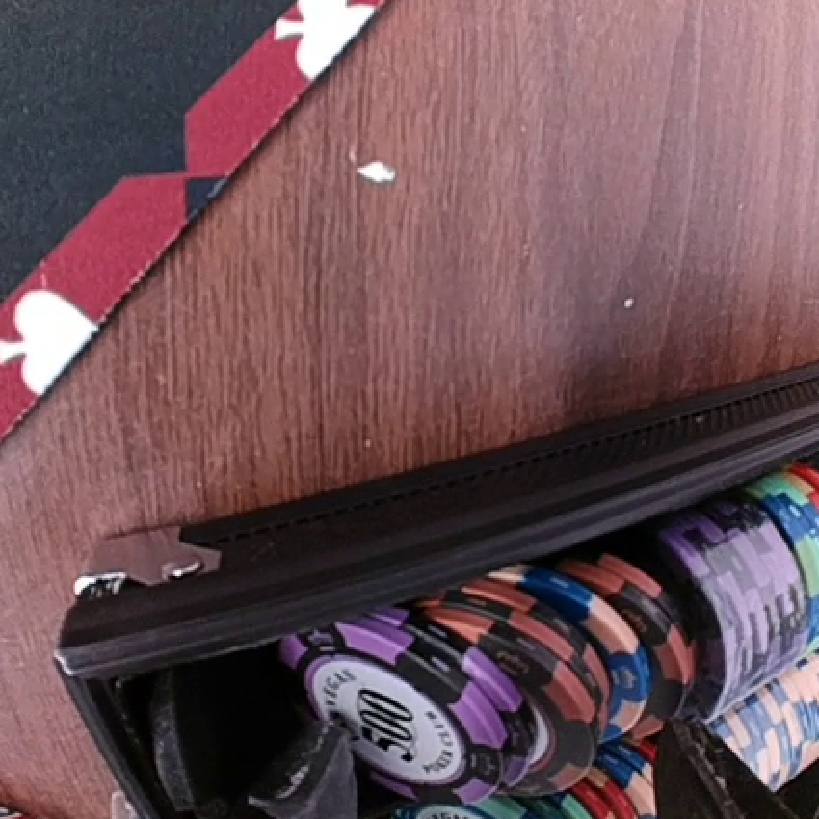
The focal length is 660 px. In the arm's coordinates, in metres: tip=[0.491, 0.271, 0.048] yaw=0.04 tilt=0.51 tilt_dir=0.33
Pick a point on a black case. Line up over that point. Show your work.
Black case: pixel (174, 596)
Where the gripper would land: (505, 754)
Error right in the image ~ -0.041 m
Error up in the image ~ 0.037 m
Image right, in the arm's axes = (cos(yaw), sin(yaw)) = (cos(0.04), sin(0.04)) = (0.999, 0.040)
Image up, in the arm's axes = (-sin(yaw), cos(yaw)) = (-0.040, 0.999)
Move = error right * image right + error up * image up = -0.041 * (0.999, 0.040) + 0.037 * (-0.040, 0.999) = (-0.042, 0.035) m
Target = tip + move = (0.491, 0.271) + (-0.042, 0.035) = (0.449, 0.306) m
Length of the move = sqrt((-0.042)**2 + 0.035**2) = 0.055 m
Lined up already (within 0.02 m)? 0.055 >= 0.02, so no
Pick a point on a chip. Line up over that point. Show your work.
Chip: pixel (428, 731)
Where the gripper would land: (505, 754)
Error right in the image ~ -0.012 m
Error up in the image ~ 0.010 m
Image right, in the arm's axes = (cos(yaw), sin(yaw)) = (cos(0.04), sin(0.04)) = (0.999, 0.040)
Image up, in the arm's axes = (-sin(yaw), cos(yaw)) = (-0.040, 0.999)
Move = error right * image right + error up * image up = -0.012 * (0.999, 0.040) + 0.010 * (-0.040, 0.999) = (-0.012, 0.010) m
Target = tip + move = (0.491, 0.271) + (-0.012, 0.010) = (0.479, 0.281) m
Length of the move = sqrt((-0.012)**2 + 0.010**2) = 0.016 m
Lined up already (within 0.02 m)? 0.016 < 0.02, so yes
